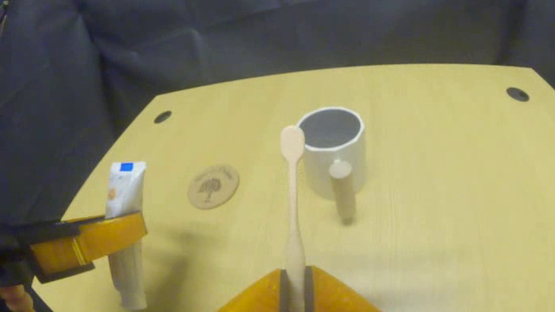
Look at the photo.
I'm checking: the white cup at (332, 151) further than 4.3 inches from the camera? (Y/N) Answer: Y.
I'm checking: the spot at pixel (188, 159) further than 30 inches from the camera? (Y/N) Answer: N.
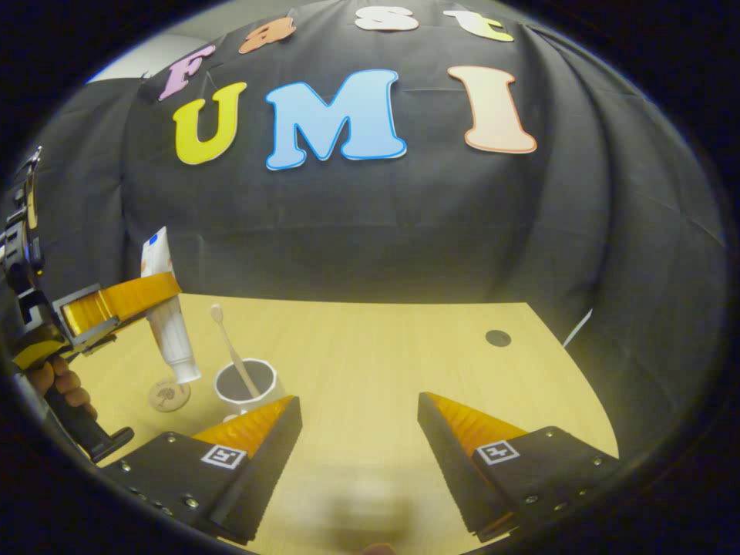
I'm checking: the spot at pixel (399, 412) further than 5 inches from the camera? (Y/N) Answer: Y.
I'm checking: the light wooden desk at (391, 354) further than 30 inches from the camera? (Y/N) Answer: N.
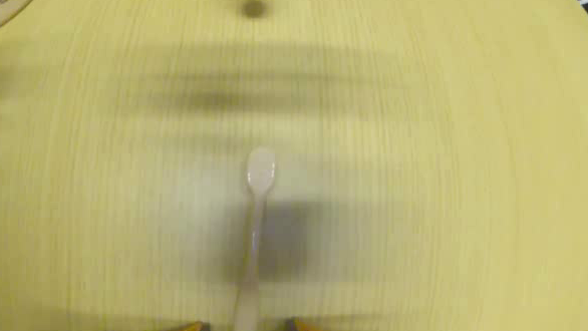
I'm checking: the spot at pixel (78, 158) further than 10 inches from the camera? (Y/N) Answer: N.
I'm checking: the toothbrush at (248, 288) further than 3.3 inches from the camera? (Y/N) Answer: Y.
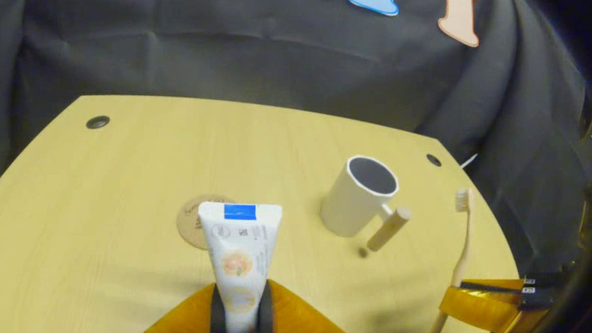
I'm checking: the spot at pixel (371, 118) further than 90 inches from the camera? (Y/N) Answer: N.
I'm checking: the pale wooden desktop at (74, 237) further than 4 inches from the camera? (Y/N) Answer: Y.
